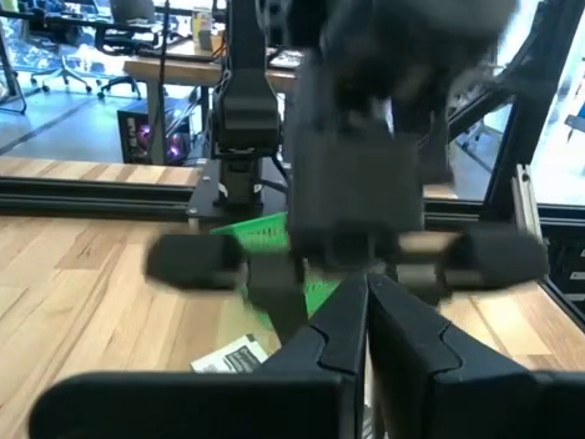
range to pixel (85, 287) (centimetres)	42
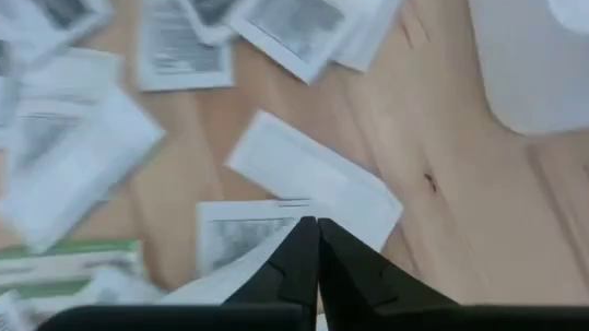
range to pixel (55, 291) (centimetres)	17
